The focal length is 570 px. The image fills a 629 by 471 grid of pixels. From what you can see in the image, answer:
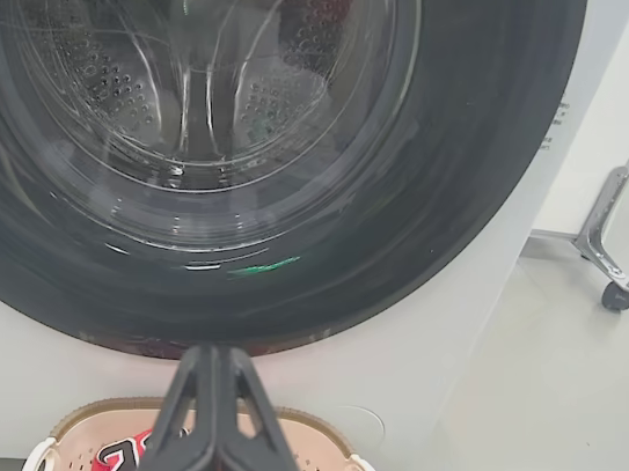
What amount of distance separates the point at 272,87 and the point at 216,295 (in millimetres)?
161

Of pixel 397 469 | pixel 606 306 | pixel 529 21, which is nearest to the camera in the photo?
pixel 529 21

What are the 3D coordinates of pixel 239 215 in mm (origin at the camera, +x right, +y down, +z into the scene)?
(-58, -14, 448)

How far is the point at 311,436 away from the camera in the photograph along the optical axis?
51.9 cm

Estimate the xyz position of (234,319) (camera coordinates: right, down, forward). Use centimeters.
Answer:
(-5.9, 6.4, 42.4)

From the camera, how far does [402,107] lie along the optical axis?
16.39 inches

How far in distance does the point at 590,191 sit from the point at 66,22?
3.522ft

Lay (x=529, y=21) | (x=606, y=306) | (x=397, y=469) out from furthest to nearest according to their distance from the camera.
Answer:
(x=606, y=306), (x=397, y=469), (x=529, y=21)

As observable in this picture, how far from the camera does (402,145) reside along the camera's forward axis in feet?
1.359

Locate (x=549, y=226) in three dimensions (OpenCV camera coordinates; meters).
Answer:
(0.459, -0.014, 1.231)

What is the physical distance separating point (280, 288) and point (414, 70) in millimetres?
175

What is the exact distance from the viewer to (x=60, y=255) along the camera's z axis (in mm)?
386

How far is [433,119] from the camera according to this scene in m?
0.399

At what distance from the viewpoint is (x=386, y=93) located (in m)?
0.420

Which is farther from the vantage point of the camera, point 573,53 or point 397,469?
point 397,469

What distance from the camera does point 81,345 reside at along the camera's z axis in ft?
1.522

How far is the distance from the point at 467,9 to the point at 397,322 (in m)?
0.255

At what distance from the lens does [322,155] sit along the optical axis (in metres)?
0.454

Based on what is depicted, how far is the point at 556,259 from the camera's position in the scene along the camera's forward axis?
1.278m

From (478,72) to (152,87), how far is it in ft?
0.734

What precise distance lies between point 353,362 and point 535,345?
0.550 metres

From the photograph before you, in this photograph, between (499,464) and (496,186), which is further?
(499,464)

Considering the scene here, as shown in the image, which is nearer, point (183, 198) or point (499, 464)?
point (183, 198)
